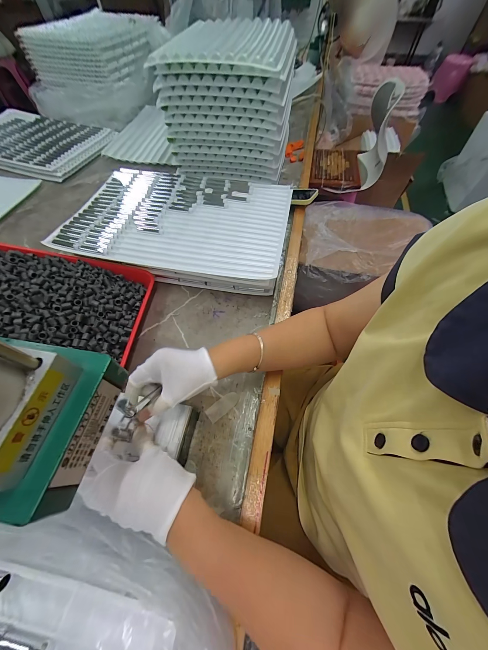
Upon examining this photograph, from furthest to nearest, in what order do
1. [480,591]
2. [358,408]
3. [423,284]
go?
[358,408] > [423,284] > [480,591]

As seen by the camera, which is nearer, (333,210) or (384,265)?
(384,265)

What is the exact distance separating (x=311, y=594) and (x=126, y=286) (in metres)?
0.545

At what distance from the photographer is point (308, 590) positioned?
0.234 meters

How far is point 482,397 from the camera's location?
14.0cm

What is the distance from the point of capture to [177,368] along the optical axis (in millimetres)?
293

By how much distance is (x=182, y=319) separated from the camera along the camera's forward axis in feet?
1.604

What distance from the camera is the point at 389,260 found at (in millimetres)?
850

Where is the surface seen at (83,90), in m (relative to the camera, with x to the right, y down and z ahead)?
(-0.603, -0.878, 0.876)

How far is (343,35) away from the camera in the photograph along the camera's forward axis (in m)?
1.310

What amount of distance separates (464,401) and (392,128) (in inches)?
78.06

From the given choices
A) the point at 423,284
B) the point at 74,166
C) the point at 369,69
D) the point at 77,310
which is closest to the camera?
the point at 423,284

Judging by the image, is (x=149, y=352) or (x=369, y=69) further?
(x=369, y=69)

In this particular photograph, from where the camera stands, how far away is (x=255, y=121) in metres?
0.586

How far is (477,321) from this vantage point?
0.158 m

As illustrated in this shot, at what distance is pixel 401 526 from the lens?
16.8 cm

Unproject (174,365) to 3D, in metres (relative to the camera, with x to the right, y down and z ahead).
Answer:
(-0.087, 0.051, 0.293)

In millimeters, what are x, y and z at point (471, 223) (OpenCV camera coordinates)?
(175, -78, 179)

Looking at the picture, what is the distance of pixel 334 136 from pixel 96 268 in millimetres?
1783

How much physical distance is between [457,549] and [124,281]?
0.577 meters

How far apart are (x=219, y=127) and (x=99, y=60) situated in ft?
2.124

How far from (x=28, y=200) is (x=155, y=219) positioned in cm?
51.0
